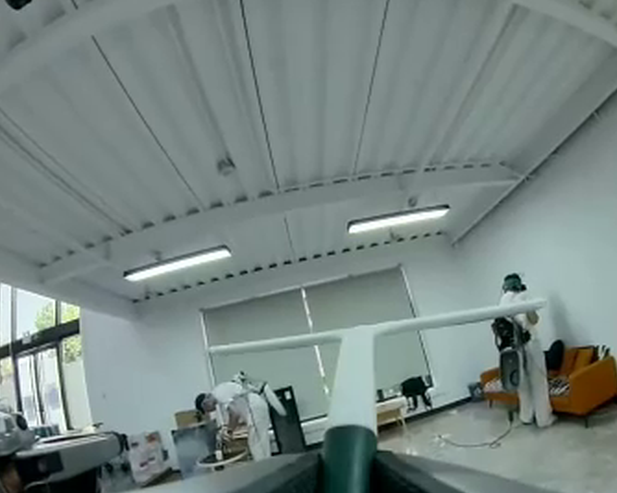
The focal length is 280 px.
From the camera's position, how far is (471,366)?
4087 millimetres

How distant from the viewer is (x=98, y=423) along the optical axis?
3.81 metres

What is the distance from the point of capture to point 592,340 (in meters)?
2.09

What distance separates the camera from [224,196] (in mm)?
2802

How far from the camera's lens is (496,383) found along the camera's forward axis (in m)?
3.04

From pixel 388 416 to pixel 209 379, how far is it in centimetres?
299.3

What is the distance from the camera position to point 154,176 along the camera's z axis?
2.29 meters

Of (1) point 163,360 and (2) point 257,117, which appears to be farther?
(1) point 163,360

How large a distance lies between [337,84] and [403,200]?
6.728 ft

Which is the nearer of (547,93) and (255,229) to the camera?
(547,93)

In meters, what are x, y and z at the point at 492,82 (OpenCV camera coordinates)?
(1.413, -1.419, 1.925)

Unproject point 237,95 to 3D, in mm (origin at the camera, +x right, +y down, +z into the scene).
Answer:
(-475, -1006, 1820)

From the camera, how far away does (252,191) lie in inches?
110.62

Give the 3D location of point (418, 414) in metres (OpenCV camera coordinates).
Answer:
(1.810, 2.751, 3.837)

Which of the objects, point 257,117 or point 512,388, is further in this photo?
point 512,388

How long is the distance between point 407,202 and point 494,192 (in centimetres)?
126.5

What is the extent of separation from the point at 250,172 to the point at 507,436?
3.78m

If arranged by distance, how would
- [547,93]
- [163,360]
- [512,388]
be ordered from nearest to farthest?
[547,93], [512,388], [163,360]

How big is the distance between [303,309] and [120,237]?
298.3 cm

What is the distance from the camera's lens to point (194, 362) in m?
4.39

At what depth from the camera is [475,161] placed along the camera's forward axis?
115.79 inches

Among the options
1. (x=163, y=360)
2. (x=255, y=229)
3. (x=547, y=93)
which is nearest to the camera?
(x=547, y=93)

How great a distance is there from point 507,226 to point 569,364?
2102mm
